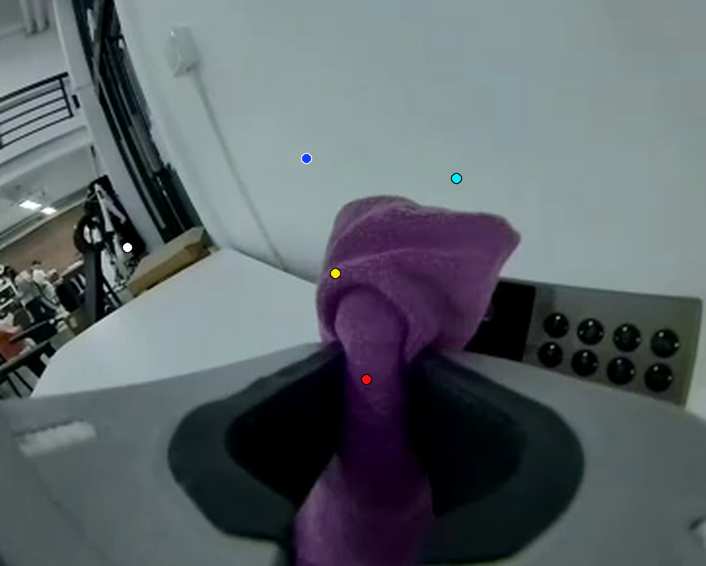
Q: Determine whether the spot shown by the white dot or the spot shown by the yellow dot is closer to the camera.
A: The spot shown by the yellow dot.
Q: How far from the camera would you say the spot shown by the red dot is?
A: Approx. 103 millimeters.
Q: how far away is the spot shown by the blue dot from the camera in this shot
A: Approx. 427 millimeters.
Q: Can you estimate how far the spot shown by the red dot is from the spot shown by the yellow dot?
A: Approx. 38 millimeters.
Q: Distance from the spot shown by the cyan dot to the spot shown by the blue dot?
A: Approx. 246 millimeters.
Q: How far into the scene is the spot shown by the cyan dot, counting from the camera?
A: Approx. 290 millimeters.
